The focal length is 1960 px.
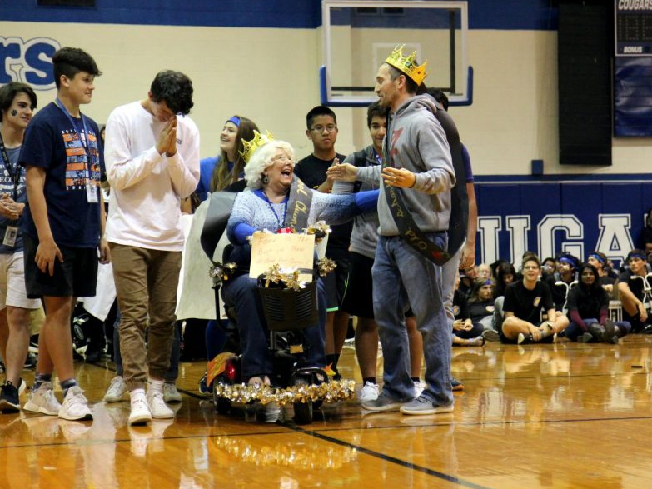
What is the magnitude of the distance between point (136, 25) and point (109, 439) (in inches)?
662

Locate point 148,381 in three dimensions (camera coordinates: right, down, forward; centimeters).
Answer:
(-83, 65, 922)

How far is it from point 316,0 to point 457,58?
10.7ft

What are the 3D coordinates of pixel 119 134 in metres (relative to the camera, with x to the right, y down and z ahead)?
(-0.92, -0.49, 8.76)

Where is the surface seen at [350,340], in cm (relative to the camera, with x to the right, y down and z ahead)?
(24, 95, 1939)

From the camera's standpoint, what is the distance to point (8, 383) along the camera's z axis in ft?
31.2

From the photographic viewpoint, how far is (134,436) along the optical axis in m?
7.96

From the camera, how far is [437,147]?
28.0ft

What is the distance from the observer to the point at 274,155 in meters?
9.19

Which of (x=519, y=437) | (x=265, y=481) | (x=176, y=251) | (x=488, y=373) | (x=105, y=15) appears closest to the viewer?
(x=265, y=481)

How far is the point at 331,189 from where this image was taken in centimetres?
1008

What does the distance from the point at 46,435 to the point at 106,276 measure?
7241mm

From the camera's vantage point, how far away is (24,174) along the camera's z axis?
34.2ft

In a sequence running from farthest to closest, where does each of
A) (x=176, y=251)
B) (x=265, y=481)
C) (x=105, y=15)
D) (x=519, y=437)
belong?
(x=105, y=15) → (x=176, y=251) → (x=519, y=437) → (x=265, y=481)

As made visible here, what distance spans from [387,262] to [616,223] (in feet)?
60.0

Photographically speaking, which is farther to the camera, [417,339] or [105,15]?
[105,15]

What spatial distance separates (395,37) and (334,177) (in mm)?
13047

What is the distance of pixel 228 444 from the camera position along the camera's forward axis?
7550 mm

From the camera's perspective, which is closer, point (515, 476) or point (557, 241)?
point (515, 476)

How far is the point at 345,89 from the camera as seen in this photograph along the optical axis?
21832 mm

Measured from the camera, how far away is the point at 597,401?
31.5 ft

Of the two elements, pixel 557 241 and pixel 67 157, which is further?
pixel 557 241

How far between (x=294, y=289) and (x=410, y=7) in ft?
45.8
